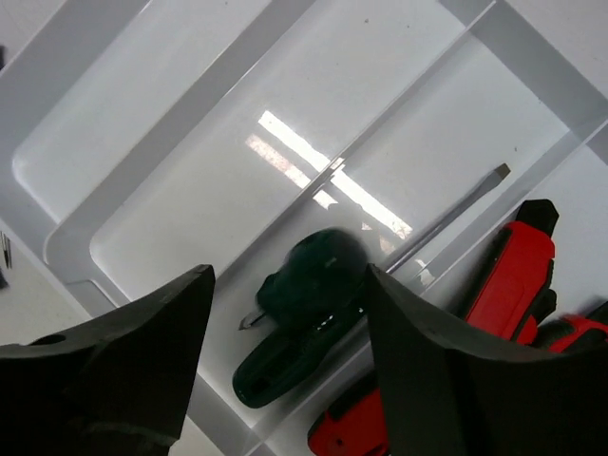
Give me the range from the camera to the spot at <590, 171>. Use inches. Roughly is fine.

approx. 8in

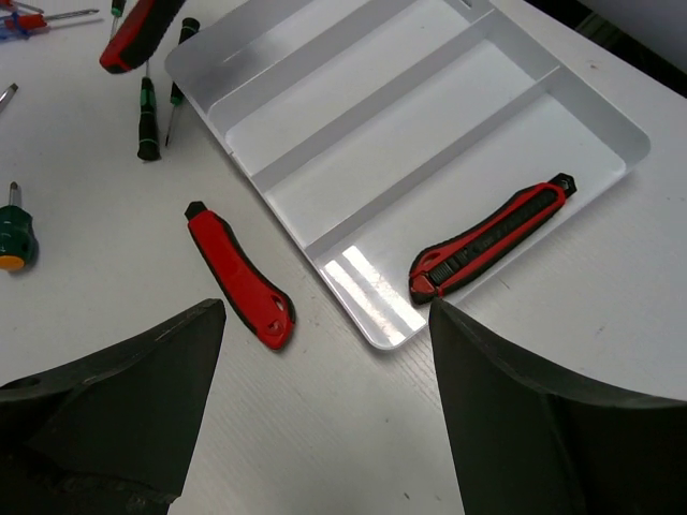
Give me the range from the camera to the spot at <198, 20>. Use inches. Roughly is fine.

approx. 18in

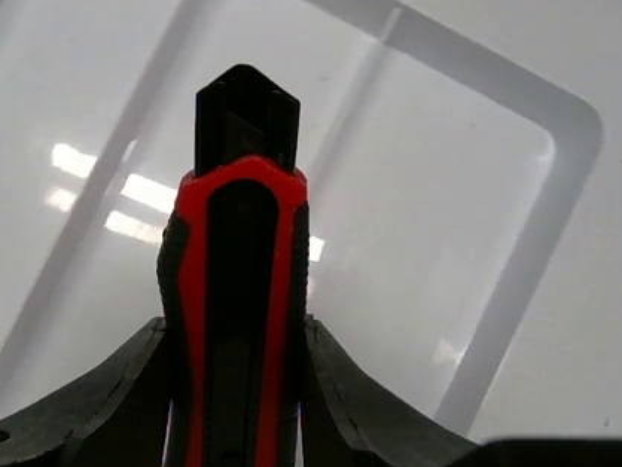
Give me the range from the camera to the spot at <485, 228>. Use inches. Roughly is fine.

approx. 11in

